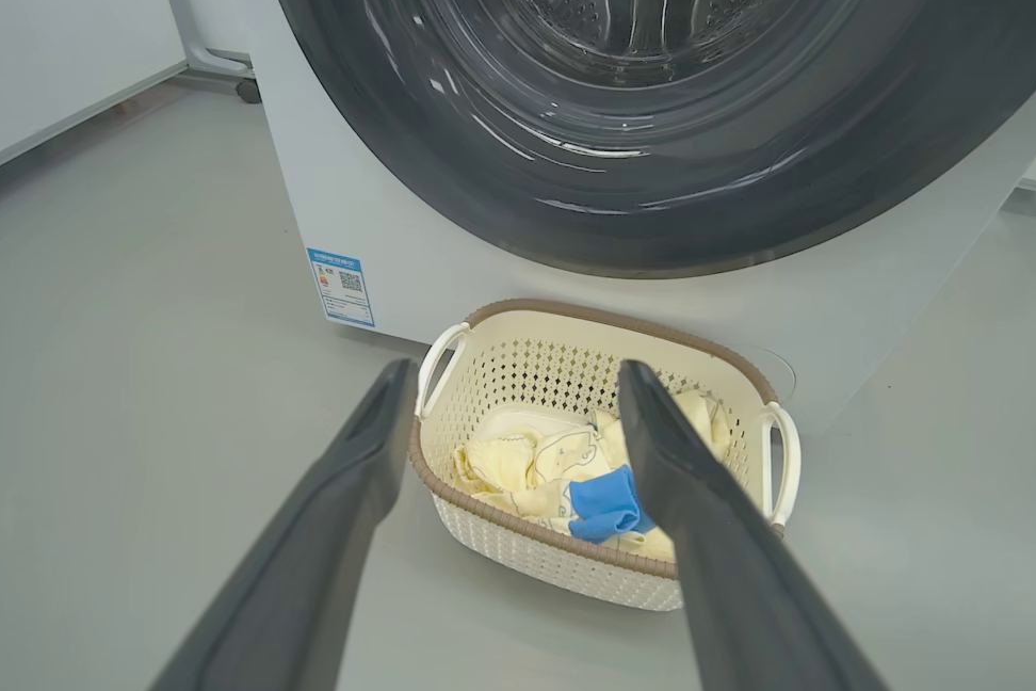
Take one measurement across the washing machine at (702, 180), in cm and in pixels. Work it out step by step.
Actual size ≈ 58.2 cm
Edges: (286, 180), (1019, 180)
Apparent size = 1019 - 286 = 733 px
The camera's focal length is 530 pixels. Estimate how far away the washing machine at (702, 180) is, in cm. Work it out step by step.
Depth = focal length × actual size / apparent size = 530 × 58.2 / 733 = 42.1 cm
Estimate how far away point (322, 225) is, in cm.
54.0
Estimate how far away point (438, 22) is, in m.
0.386
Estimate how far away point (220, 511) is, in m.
0.496
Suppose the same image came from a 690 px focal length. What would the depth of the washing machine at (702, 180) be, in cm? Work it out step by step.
Depth = focal length × actual size / apparent size = 690 × 58.2 / 733 = 54.8 cm
